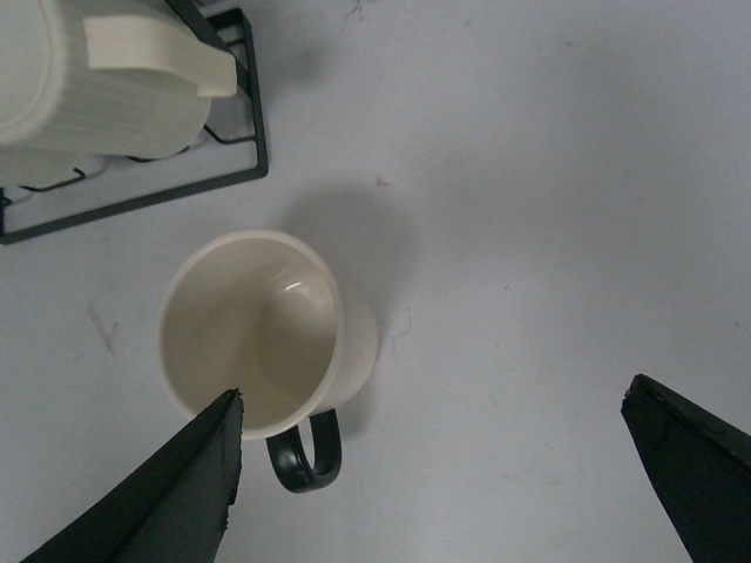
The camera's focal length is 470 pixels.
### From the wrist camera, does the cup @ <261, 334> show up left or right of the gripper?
Left

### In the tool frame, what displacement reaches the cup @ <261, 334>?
Left by 8.2 cm, down by 10.7 cm, forward by 16.8 cm

